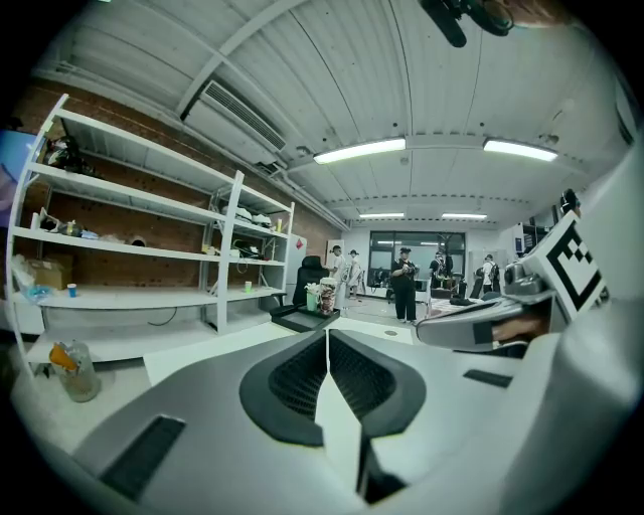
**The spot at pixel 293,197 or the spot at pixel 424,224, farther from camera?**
the spot at pixel 424,224

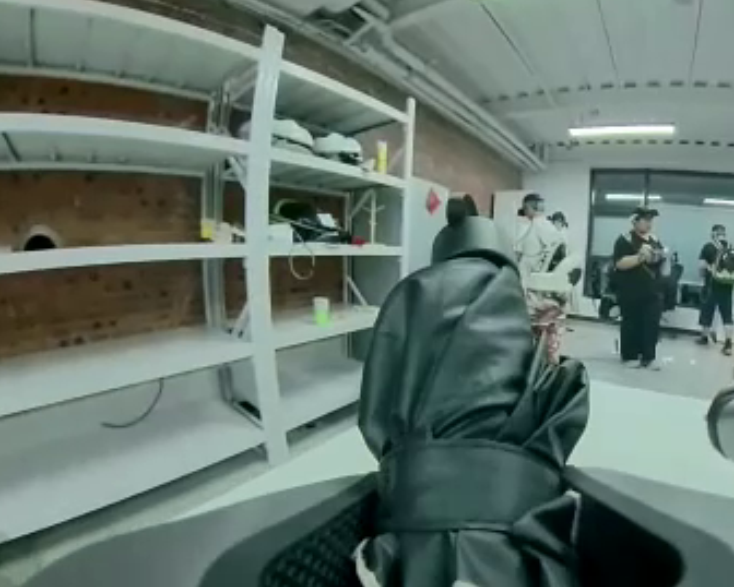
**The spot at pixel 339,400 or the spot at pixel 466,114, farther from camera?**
the spot at pixel 466,114

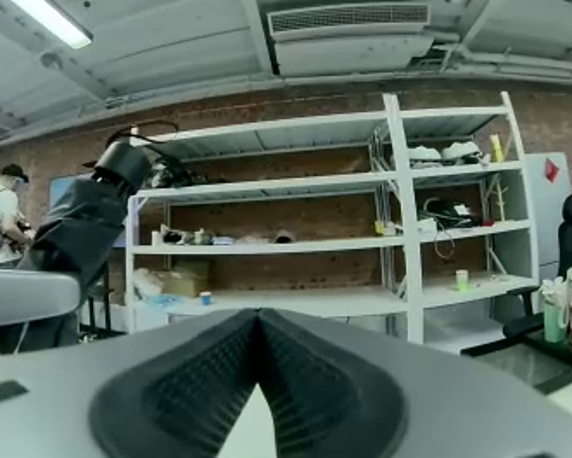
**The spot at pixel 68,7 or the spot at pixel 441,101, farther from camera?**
the spot at pixel 441,101

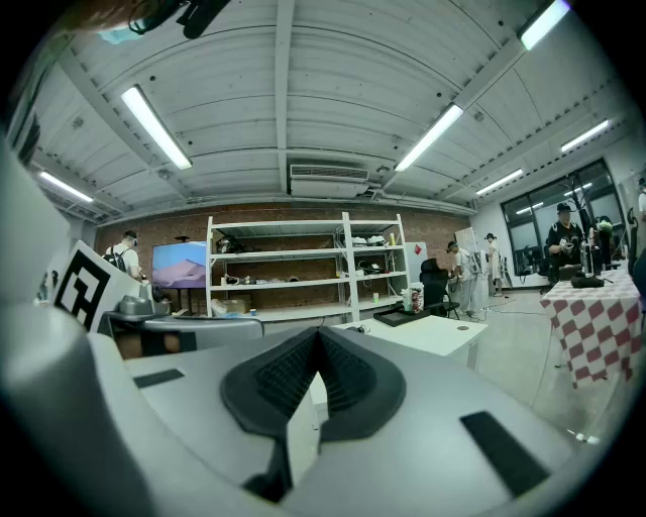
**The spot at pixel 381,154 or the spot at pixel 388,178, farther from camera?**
the spot at pixel 388,178

